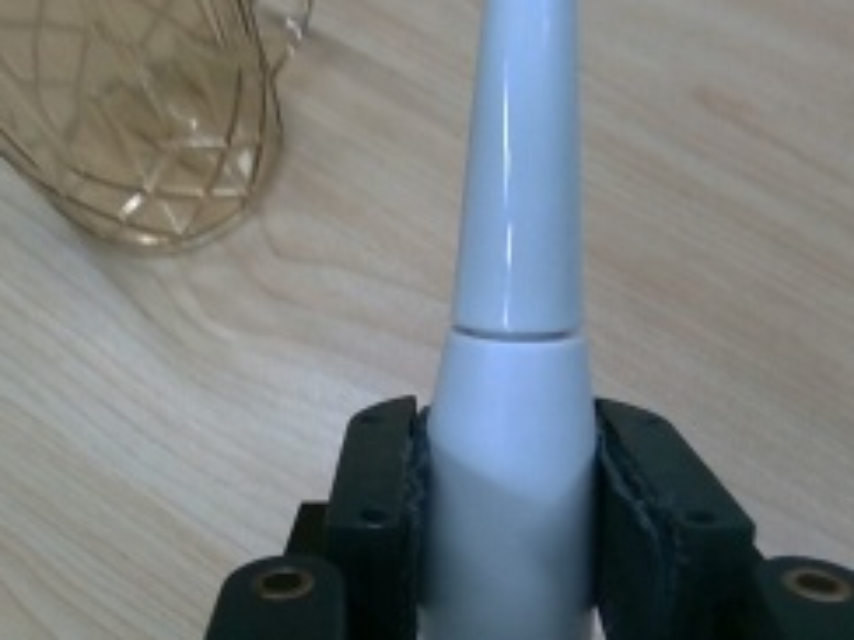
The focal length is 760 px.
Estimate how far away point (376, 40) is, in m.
0.231
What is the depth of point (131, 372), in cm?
20.0
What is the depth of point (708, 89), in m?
0.216
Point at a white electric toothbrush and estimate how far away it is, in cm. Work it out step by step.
Pixel: (512, 239)
Edges: (431, 409), (592, 416)
Size in the image = √((592 − 431)² + (416 − 409)²) = 161 px
Actual size ≈ 1.9 cm
Depth = focal length × actual size / size in the image = 760 × 1.9 / 161 = 9.0 cm
